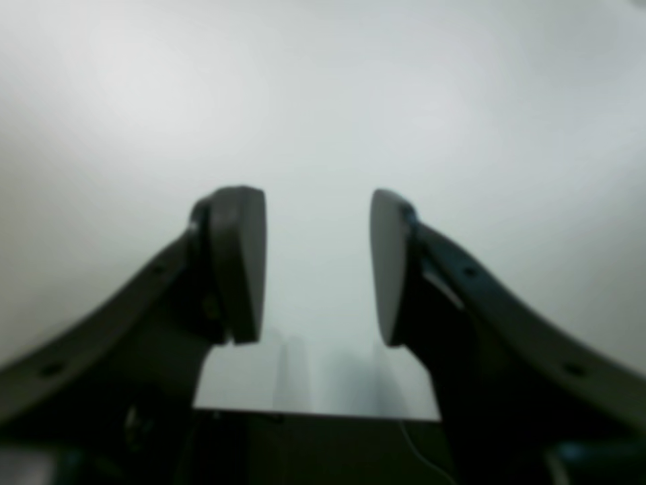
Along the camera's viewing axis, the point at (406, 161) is 18.5 centimeters out.
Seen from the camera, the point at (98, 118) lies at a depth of 17.1 centimeters.
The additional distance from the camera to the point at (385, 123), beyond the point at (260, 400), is 3.1 centimeters.
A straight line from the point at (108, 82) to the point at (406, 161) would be 14.9 centimeters long.
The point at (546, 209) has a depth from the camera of 18.8 centimeters.
